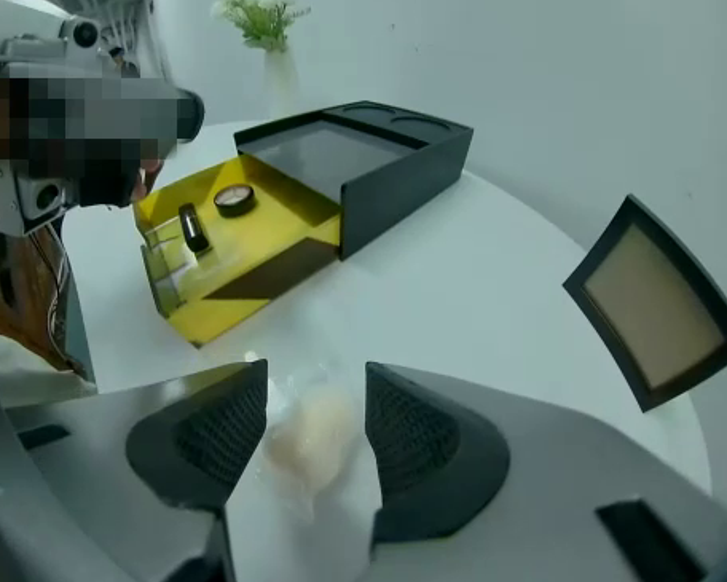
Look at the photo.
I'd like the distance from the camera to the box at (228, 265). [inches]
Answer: 7.9 in
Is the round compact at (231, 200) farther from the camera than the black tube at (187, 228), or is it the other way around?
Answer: The round compact
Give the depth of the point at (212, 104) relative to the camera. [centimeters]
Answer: 95.9 cm
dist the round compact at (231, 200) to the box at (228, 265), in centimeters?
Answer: 8.7 cm
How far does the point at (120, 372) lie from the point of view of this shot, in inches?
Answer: 5.2 in
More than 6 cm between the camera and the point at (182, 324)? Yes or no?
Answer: Yes
